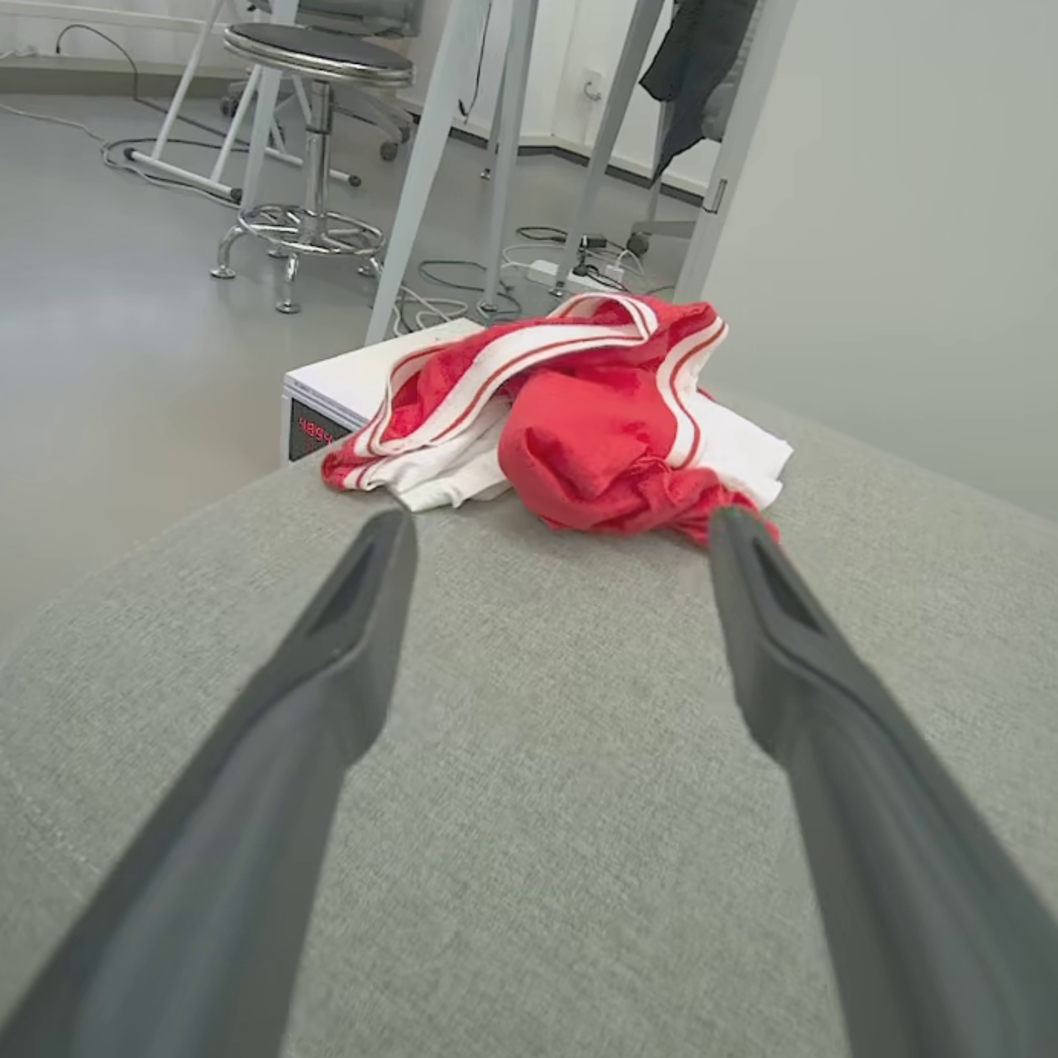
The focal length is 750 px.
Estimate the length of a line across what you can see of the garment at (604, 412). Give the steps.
True span ≈ 21.1 cm
Edge pixels: (388, 388), (763, 431)
Span in pixels = √((763 − 388)² + (431 − 388)²) = 377 px
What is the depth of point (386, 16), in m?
2.287
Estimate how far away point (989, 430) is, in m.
0.701
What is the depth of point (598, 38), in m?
3.103
